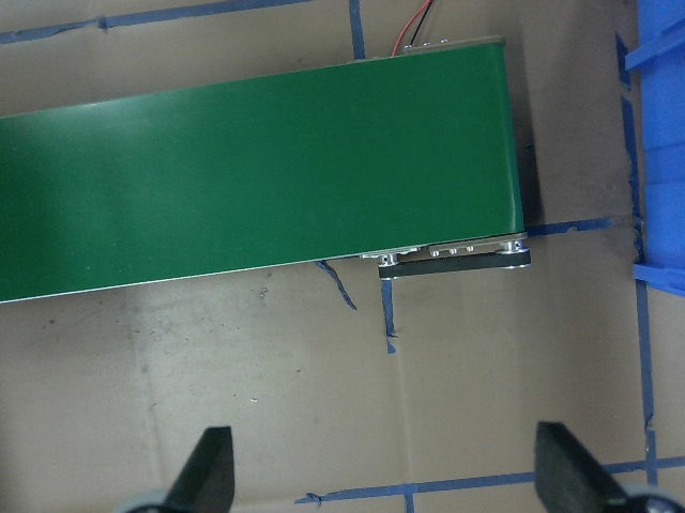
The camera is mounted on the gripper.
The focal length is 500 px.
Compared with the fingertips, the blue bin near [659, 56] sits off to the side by 24.8 cm to the right.
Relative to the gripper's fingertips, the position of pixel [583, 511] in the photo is lower.
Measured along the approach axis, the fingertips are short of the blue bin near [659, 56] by 27.3 cm.
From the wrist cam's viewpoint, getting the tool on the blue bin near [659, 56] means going up.
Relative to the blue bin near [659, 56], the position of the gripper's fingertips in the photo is lower.
